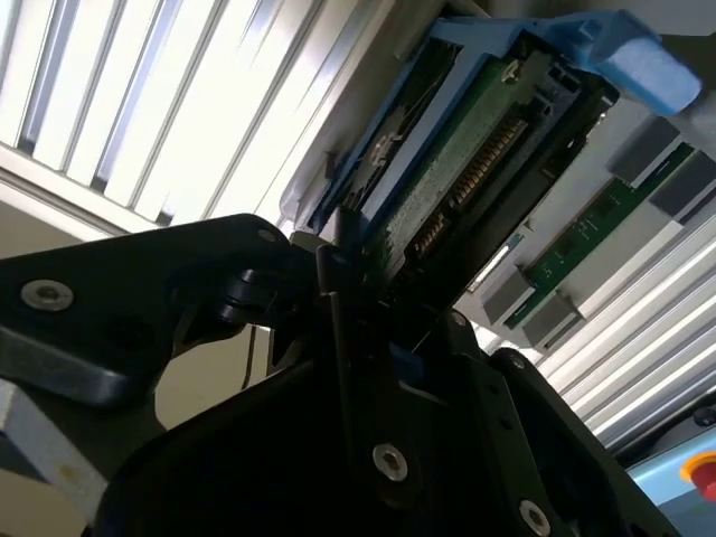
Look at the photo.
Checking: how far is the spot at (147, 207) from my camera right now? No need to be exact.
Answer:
10 inches
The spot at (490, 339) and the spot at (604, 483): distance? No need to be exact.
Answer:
10 inches
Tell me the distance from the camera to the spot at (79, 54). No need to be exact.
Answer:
9 inches
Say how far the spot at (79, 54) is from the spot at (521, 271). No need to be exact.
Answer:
11 inches
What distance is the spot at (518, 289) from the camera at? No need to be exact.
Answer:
11 inches
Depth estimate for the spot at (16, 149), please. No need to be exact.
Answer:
10 inches
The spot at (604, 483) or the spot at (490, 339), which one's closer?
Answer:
the spot at (604, 483)
